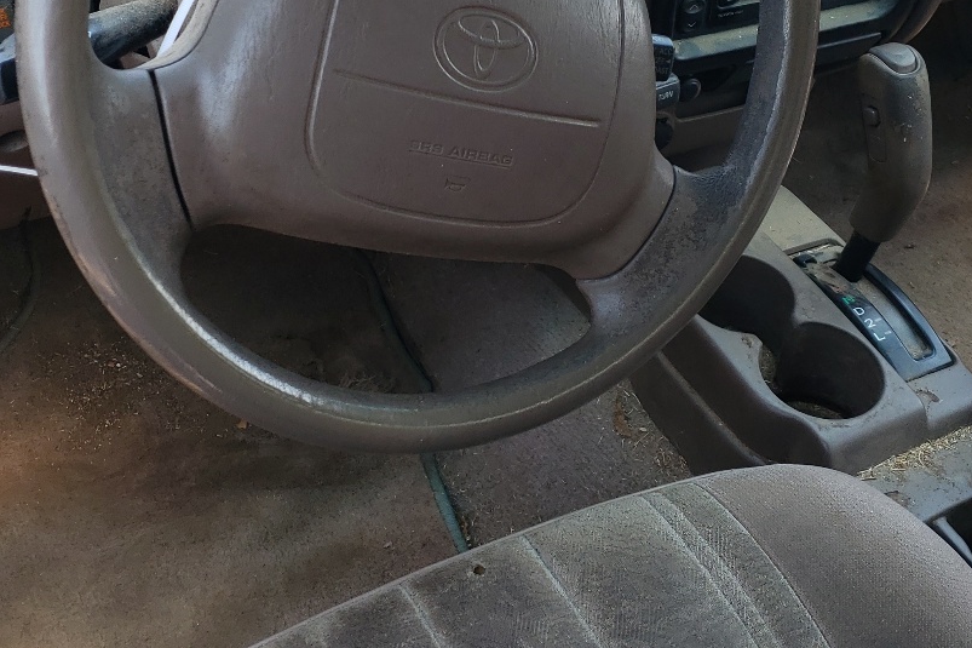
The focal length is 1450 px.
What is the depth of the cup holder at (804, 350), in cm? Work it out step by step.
Endpoints: (742, 255), (920, 441)
Actual span ≈ 18.0 cm
Span in the image = sqrt((920 - 742)^2 + (441 - 255)^2) = 257 px
Depth = focal length * actual span / span in the image = 1450 * 18.0 / 257 = 101.6 cm
